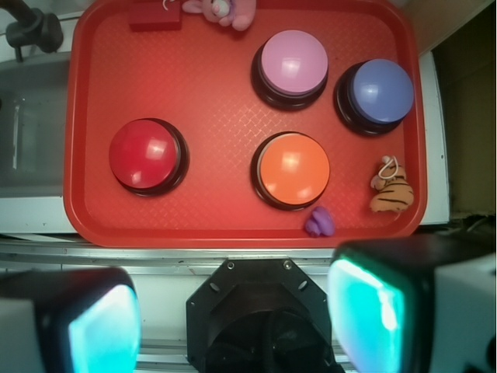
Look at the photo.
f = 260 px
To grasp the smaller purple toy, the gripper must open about 2.9 centimeters.
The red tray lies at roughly 30.1 centimeters from the camera.
